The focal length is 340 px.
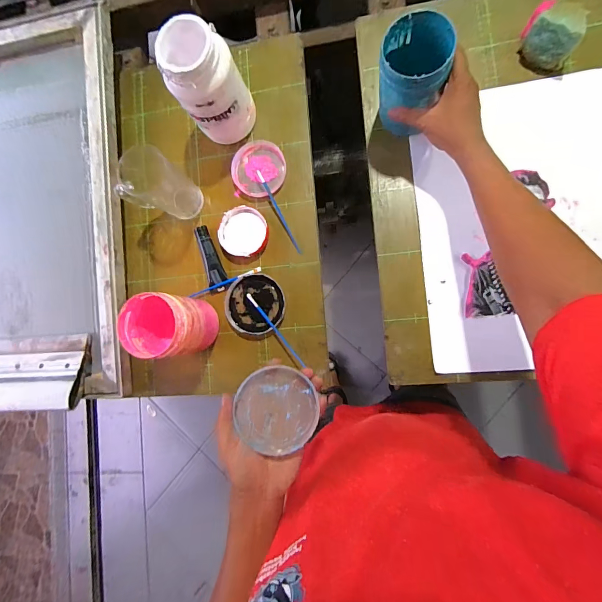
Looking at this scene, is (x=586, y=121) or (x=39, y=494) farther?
(x=39, y=494)

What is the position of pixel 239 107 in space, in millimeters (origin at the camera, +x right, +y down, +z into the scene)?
(-95, -300, 530)

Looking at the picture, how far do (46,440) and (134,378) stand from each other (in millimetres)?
1522

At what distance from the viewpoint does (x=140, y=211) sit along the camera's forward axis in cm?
61.0

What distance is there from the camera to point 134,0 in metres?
0.589

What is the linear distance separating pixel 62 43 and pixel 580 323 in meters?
0.857

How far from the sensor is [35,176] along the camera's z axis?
2.033 feet

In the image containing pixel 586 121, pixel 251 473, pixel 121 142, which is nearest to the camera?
pixel 251 473

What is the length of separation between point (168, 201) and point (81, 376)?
32.9 centimetres

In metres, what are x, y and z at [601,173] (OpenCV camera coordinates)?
(0.423, -0.180, 0.482)

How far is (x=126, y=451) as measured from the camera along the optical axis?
1.576 m

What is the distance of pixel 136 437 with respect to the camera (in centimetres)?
157.9

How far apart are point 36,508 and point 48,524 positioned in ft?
0.308

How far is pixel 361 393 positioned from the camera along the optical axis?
1.395 m

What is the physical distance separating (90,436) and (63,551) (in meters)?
0.534

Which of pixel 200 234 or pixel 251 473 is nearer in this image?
pixel 251 473

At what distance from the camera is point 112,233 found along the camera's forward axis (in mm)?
573

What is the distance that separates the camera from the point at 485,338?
1.624ft

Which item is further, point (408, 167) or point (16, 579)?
point (16, 579)

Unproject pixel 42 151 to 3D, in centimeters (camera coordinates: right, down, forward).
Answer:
(-47.0, -27.1, 62.1)

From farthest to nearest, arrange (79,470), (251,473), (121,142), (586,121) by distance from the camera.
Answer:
(79,470) > (121,142) > (586,121) > (251,473)

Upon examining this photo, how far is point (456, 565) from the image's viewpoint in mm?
216

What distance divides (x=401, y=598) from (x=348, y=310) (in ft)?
3.947
